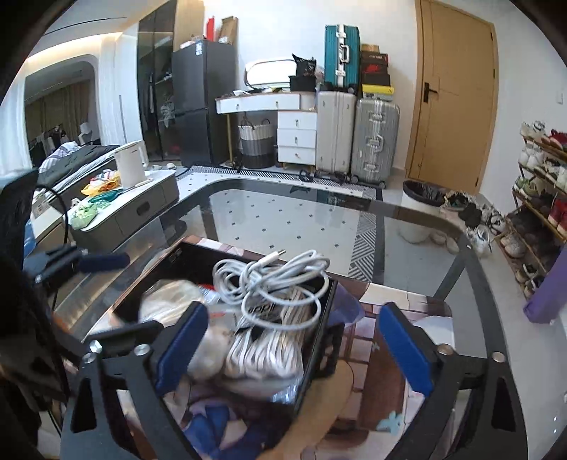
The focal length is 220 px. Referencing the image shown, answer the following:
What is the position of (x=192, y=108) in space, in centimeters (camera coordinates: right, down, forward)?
(-104.5, -139.8, 172.6)

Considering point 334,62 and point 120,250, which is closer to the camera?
point 120,250

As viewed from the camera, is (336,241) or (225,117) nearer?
(336,241)

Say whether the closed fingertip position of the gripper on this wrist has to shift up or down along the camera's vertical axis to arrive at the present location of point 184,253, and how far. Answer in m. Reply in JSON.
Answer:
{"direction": "up", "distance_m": 0.027}

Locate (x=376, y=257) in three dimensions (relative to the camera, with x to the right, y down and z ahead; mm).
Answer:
(136, 20, 340)

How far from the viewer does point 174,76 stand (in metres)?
1.527

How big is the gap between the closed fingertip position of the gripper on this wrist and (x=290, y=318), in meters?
0.030

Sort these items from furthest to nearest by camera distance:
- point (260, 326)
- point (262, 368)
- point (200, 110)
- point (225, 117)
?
point (225, 117) → point (200, 110) → point (260, 326) → point (262, 368)

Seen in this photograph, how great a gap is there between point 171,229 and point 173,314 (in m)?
0.308

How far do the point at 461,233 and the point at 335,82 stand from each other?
1566mm

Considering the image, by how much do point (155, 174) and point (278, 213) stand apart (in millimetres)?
929

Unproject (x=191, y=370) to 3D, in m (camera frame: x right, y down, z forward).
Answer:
(-0.064, 0.078, 0.108)

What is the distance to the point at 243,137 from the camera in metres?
1.838

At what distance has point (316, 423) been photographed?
5.50 inches

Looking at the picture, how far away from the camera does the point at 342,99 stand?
1365 mm

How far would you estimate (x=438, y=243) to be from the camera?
1.236 ft

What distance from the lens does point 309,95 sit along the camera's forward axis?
57.65 inches

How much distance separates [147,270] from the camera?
18.2cm

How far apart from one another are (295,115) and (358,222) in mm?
1554

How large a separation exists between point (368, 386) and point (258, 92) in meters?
2.140

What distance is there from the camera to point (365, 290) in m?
0.268

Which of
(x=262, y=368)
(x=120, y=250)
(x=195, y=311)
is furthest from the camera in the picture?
(x=120, y=250)

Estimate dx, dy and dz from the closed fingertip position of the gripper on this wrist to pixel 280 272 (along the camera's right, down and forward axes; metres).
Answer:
(-0.012, -0.016, 0.037)

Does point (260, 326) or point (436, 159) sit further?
point (436, 159)

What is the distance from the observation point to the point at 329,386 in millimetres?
170

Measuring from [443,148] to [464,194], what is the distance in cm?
50.9

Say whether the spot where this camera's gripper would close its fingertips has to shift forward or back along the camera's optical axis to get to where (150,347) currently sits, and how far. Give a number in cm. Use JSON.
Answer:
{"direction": "back", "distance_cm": 6.6}
